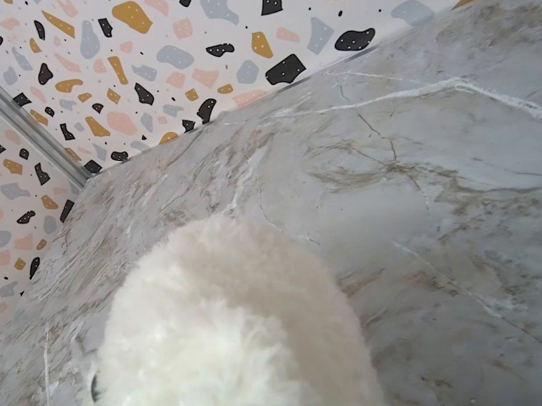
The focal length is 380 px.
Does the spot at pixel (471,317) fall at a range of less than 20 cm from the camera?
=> no
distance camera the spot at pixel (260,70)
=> Looks like 61.3 cm.
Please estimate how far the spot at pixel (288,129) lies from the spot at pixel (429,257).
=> Somewhere around 25.7 cm.
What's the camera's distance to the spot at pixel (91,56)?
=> It's roughly 63.7 cm from the lens.
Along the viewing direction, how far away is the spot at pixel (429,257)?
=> Somewhere near 30.1 cm.
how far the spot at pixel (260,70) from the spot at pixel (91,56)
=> approx 29.3 cm
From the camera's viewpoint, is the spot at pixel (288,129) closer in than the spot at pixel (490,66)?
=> no
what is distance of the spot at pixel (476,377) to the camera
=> It's roughly 23.9 cm from the lens.
